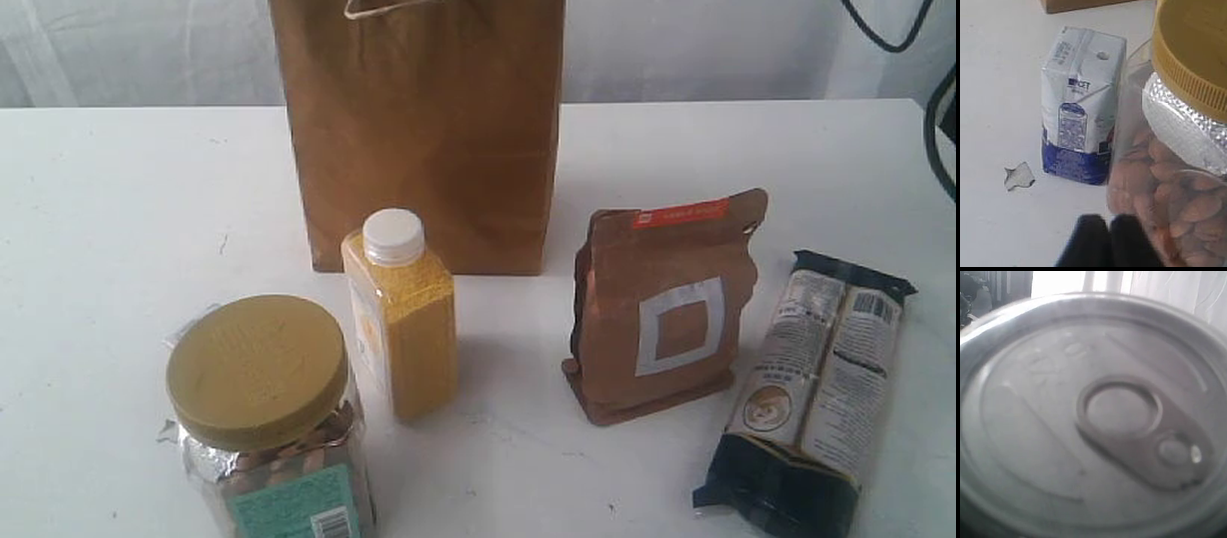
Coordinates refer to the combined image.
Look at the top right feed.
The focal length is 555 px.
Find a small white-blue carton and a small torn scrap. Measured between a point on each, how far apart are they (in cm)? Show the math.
Small white-blue carton: at (1081, 103), depth ≈ 32.7 cm
Small torn scrap: at (1017, 174), depth ≈ 38.5 cm
Difference in the image plane ≈ 6.8 cm
Depth difference = 38.5 - 32.7 = 5.8 cm
Straight-line distance = sqrt(difference in the image plane^2 + depth difference^2) = sqrt(6.8^2 + 5.8^2) = 8.9 cm
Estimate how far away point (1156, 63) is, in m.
0.267
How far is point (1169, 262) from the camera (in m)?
0.339
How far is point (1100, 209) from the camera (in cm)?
37.0
